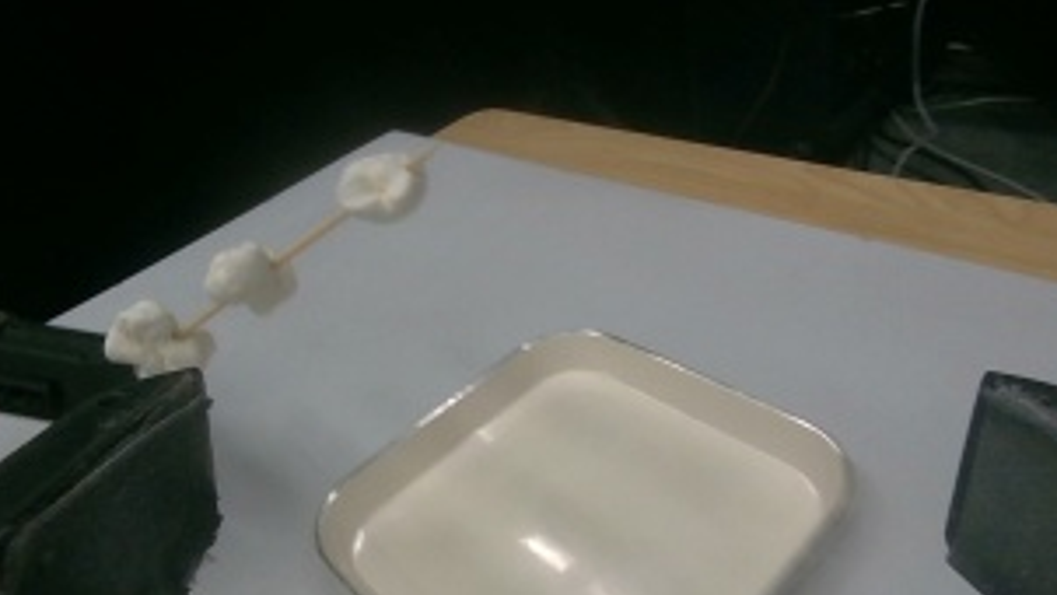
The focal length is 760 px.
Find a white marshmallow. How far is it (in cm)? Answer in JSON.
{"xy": [250, 278], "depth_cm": 20.2}
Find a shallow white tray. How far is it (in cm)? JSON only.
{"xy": [572, 537], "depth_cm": 27.2}
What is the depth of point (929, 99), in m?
1.69
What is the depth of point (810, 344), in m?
0.32
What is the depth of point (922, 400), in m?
0.29
